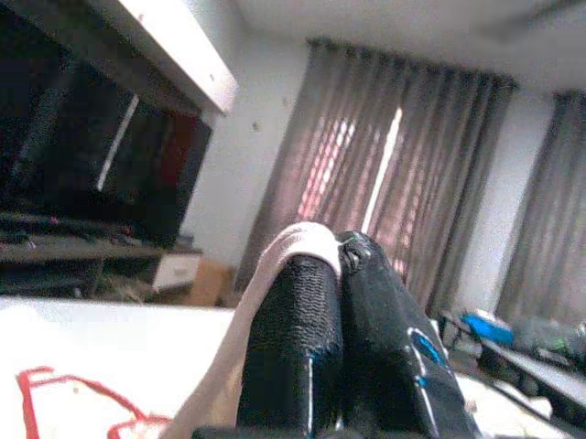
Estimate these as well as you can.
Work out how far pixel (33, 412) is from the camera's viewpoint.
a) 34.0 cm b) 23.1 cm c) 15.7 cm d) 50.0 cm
a) 34.0 cm
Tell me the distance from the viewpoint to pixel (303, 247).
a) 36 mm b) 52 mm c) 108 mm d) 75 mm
d) 75 mm
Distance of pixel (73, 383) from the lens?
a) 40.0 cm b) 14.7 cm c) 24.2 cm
a) 40.0 cm
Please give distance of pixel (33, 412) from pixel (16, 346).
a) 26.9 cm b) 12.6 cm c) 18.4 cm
b) 12.6 cm
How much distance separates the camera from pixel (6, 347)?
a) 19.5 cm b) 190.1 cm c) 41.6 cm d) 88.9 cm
c) 41.6 cm
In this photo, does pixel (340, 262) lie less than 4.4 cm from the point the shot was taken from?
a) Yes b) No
b) No
